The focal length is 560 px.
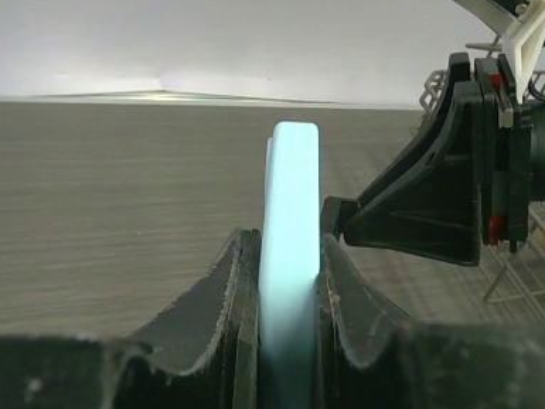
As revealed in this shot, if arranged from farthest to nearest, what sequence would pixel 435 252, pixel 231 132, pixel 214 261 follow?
1. pixel 231 132
2. pixel 214 261
3. pixel 435 252

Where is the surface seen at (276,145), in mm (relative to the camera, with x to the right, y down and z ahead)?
(1, -15, 135)

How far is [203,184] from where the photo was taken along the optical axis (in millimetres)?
639

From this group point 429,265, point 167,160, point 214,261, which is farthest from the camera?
point 167,160

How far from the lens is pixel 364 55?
80.0 cm

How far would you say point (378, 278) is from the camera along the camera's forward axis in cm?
58.5

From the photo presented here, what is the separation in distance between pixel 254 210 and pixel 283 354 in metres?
0.522

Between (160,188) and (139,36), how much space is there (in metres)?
0.218

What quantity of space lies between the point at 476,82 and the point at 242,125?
48.5 cm

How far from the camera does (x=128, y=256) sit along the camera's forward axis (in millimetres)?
549

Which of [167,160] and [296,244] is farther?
[167,160]

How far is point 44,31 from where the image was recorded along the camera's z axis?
674 millimetres

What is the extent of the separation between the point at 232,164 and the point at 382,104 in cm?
29.2

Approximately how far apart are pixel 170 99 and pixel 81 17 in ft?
0.502

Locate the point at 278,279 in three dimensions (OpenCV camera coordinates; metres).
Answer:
(0.001, 0.014, 0.106)

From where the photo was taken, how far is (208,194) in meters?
0.630

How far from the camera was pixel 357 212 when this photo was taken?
0.345 metres

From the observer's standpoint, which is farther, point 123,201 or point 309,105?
point 309,105

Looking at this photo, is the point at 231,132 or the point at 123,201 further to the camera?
the point at 231,132

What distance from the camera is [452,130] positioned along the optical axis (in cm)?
27.4

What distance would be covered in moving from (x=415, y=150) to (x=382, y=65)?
53.0 cm

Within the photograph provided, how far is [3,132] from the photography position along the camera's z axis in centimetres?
64.2

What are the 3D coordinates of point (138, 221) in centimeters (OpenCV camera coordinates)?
(-13.9, 1.7, 58.4)
